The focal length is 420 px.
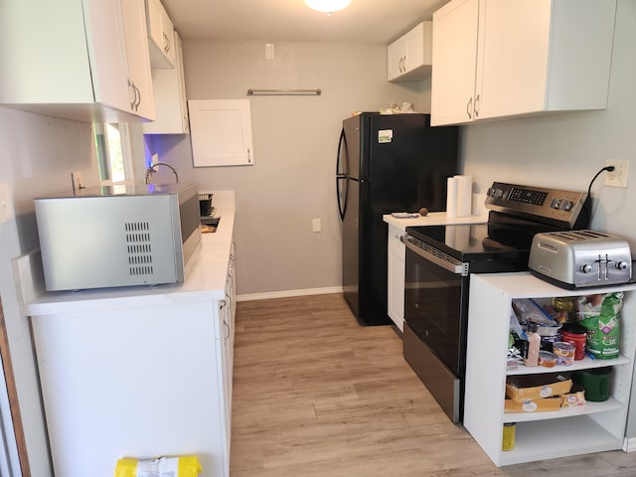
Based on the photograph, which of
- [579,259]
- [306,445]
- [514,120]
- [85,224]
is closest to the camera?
[85,224]

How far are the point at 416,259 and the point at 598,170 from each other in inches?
38.2

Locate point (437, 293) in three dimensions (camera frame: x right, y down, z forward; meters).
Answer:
(0.62, 0.28, 2.19)

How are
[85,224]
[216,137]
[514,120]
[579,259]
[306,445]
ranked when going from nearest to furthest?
[85,224]
[579,259]
[306,445]
[514,120]
[216,137]

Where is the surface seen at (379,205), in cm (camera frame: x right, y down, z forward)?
(45, -25, 313)

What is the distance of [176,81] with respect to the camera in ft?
9.84

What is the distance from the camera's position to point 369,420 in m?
2.16

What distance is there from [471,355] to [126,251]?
1543 millimetres

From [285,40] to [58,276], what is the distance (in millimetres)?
2793

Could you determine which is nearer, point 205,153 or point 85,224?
point 85,224

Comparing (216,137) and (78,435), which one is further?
(216,137)

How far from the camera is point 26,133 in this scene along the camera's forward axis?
142cm

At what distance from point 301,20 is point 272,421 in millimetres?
2589

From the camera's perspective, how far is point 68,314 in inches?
56.4

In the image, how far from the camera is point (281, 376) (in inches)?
102

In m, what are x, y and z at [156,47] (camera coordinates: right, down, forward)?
(-0.86, -1.02, 2.27)

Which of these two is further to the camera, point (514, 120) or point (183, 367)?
point (514, 120)

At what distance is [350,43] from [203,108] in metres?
1.37

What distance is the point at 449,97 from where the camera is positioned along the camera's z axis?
2709 mm

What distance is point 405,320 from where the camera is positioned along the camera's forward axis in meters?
2.68

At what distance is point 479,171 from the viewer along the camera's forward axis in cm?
299

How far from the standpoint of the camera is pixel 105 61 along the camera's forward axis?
4.45 ft

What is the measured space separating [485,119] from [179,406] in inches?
86.0
